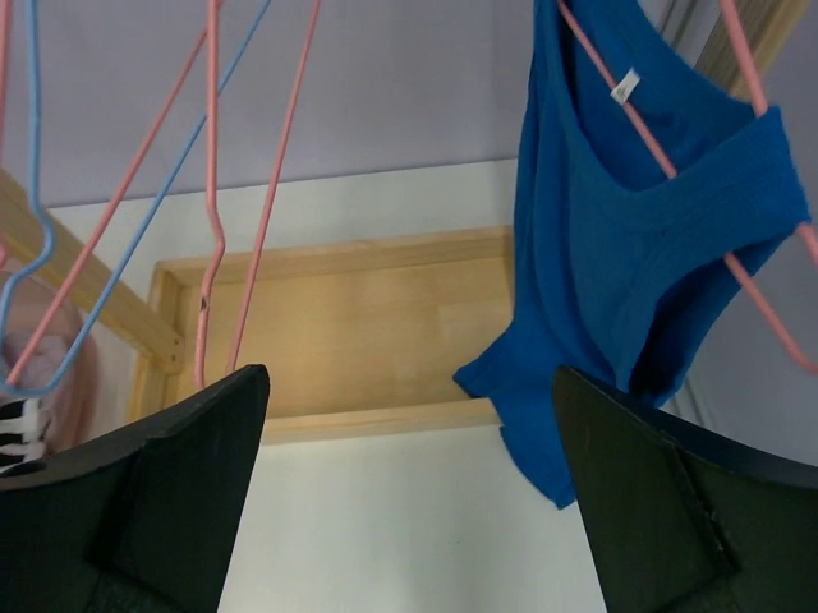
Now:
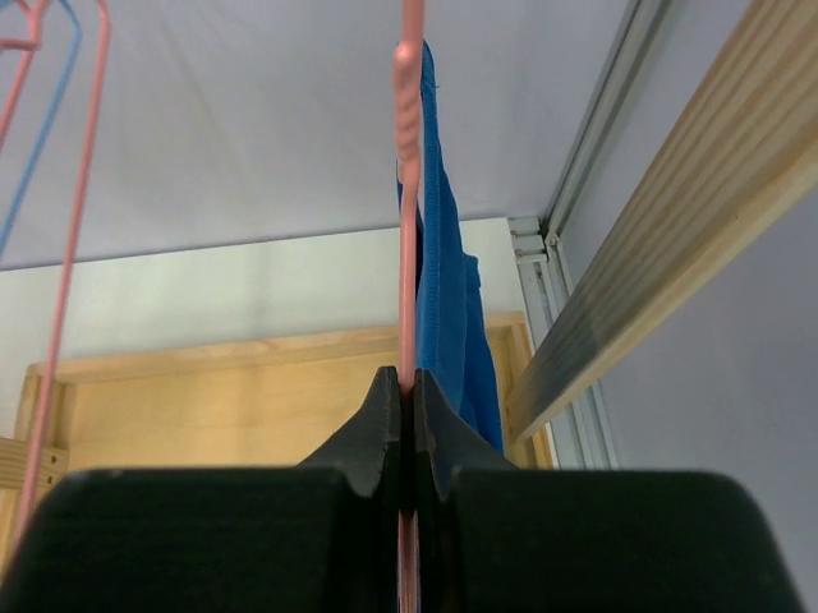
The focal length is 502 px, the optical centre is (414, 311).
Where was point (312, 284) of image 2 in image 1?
[400, 207]
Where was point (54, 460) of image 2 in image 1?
[176, 342]
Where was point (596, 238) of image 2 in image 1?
hidden
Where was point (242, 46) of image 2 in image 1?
out of view
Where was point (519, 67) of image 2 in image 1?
out of view
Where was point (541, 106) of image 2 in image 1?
hidden
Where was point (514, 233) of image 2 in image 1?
hidden
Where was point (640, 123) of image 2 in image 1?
[709, 27]
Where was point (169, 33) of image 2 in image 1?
out of view
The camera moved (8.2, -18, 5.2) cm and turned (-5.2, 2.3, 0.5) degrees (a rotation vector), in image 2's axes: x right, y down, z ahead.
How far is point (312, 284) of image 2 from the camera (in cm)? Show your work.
Same point in image 1: (400, 207)
Lens distortion: small
Corrected for the turn = (400, 207) rotated by (5.2, -2.3, -0.5) degrees = (378, 158)
Disparity in y = 158 − 284 = -126 px
Pixels from centre = 158 − 311 = -153 px
Depth = (focal length × move down − pixels from centre × move ahead) / disparity = (502 × (-18) − (-153) × 5.2) / (-126) = (-9036 − (-795.6)) / (-126) = -8240.4 / (-126) = 65.4 cm
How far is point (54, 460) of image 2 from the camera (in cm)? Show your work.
Same point in image 1: (176, 342)
Lens distortion: small
Corrected for the turn = (176, 342) rotated by (5.2, -2.3, -0.5) degrees = (151, 299)
Disparity in y = 299 − 460 = -161 px
Pixels from centre = 299 − 311 = -12 px
Depth = (focal length × move down − pixels from centre × move ahead) / disparity = (502 × (-18) − (-12) × 5.2) / (-161) = (-9036 − (-62.4)) / (-161) = -8973.6 / (-161) = 55.7 cm
